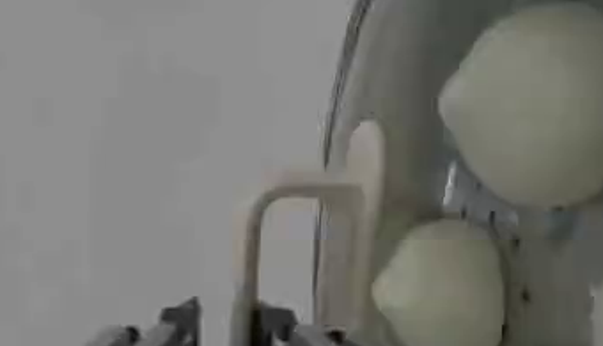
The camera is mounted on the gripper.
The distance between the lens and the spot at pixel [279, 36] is 53.0 cm.
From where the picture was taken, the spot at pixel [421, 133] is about 32.6 cm away.
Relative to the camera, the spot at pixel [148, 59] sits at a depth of 51.0 cm.
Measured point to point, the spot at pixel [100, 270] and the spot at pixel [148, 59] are 19.7 cm apart.
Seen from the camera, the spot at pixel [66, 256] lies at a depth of 51.0 cm.
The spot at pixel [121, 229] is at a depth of 51.7 cm.
